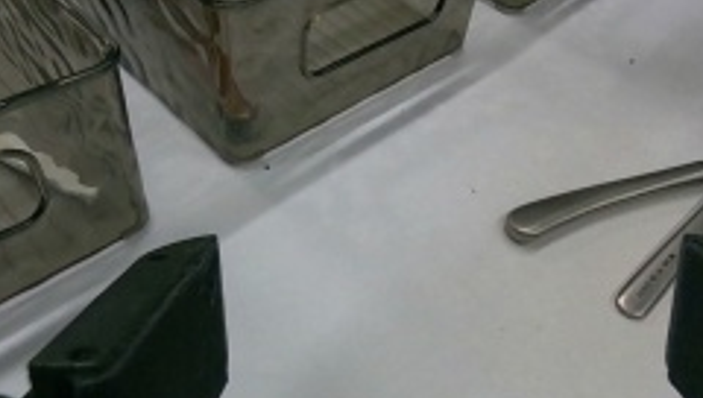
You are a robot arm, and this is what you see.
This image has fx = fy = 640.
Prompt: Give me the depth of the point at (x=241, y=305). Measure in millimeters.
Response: 225

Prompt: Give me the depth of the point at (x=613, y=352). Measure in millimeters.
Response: 223

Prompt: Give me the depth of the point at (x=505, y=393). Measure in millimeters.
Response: 210

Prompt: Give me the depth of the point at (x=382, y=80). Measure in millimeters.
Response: 300

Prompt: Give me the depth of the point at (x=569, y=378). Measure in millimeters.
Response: 215

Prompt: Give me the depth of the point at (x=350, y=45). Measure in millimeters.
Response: 318

